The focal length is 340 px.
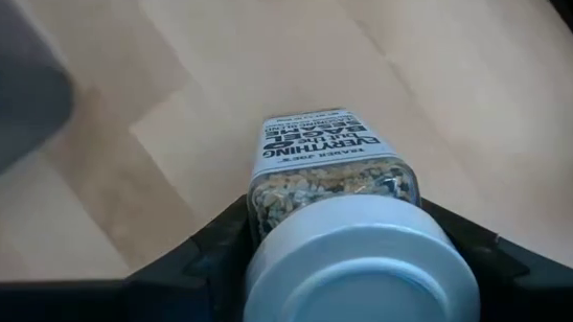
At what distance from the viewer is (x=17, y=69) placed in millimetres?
200

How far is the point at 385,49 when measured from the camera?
0.200m

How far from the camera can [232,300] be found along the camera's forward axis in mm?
77

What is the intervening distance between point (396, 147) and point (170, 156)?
134 millimetres

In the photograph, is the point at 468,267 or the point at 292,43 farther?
the point at 292,43

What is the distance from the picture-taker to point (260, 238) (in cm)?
8.3

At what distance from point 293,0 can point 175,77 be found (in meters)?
0.084

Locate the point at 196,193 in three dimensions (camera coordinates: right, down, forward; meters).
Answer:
(-0.053, 0.019, 0.201)

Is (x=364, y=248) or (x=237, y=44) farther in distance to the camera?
(x=237, y=44)

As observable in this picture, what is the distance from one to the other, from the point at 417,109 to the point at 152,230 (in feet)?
0.567

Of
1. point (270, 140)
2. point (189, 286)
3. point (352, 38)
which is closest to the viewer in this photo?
point (189, 286)

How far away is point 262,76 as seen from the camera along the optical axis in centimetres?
20.0

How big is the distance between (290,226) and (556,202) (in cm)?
21.1

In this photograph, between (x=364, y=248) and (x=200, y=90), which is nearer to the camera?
(x=364, y=248)

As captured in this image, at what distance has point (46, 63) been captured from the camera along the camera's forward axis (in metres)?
0.200

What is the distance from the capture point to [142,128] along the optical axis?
7.90 inches

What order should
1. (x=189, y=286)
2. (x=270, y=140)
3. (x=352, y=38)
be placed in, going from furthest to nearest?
1. (x=352, y=38)
2. (x=270, y=140)
3. (x=189, y=286)

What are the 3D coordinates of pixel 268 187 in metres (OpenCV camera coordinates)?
(-0.004, 0.007, 0.085)

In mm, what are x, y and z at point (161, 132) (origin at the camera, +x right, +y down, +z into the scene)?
(-73, -17, 201)

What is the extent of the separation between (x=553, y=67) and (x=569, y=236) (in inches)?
4.07

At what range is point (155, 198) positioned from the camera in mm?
201

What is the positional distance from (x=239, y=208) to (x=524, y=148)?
19.1 cm

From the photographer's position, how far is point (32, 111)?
20.1 centimetres
